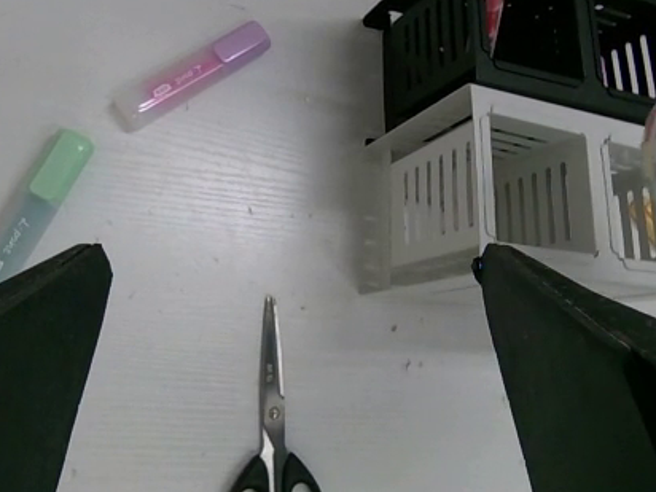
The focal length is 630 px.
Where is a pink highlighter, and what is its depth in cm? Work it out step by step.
Location: (191, 74)
Endpoints: (118, 116), (263, 30)
Span in the image = √((263 - 118)² + (116 - 30)²) = 169 px
True span ≈ 11.6 cm
Distance = focal length · true span / span in the image = 630 · 11.6 / 169 = 43.2 cm
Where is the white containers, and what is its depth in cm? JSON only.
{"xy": [441, 196], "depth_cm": 37.3}
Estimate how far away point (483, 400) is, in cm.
45.4
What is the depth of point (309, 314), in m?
0.412
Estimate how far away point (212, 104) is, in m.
0.418
